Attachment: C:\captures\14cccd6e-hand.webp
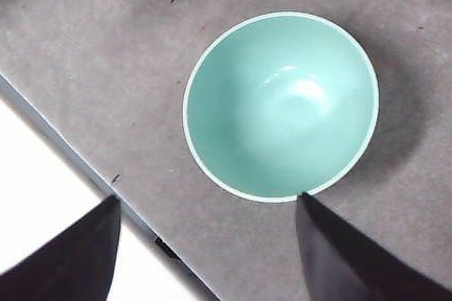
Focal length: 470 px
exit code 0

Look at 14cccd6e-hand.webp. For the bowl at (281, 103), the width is 11cm.
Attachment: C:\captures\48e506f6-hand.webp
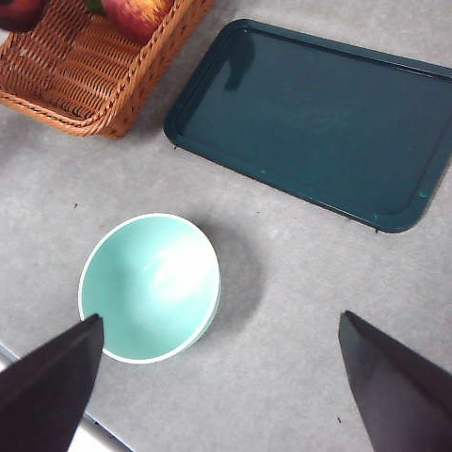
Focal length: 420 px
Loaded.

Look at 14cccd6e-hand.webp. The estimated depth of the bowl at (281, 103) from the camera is 34cm.
